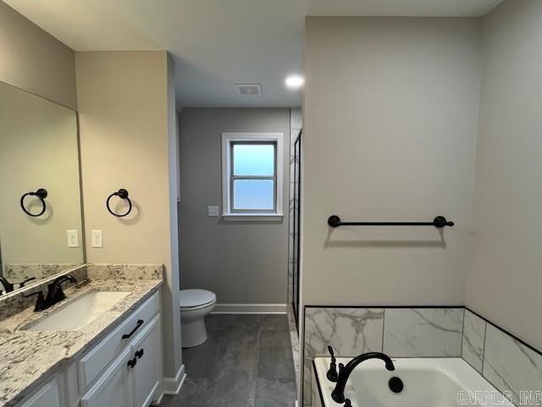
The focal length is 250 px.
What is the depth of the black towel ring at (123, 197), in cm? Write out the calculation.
Edge pixels: (120, 188), (120, 217)
True size ~ 19.8 cm
Size in pixels = 217 - 188 = 29 px
Distance = focal length * true size / size in pixels = 250 * 19.8 / 29 = 170.7 cm
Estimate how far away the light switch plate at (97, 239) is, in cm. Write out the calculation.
Edge pixels: (96, 229), (97, 248)
True size ~ 12.9 cm
Size in pixels = sqrt((97 - 96)**2 + (248 - 229)**2) = 19 px
Distance = focal length * true size / size in pixels = 250 * 12.9 / 19 = 169.7 cm
